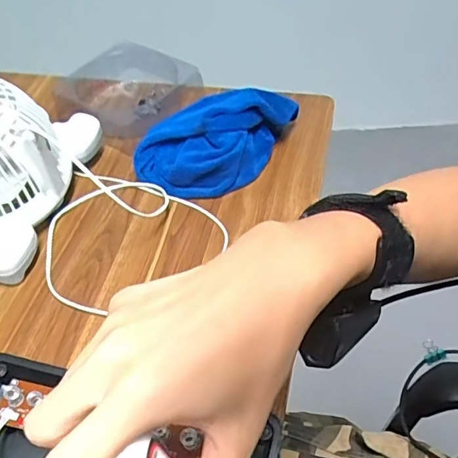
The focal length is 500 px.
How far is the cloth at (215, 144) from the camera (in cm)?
63.7
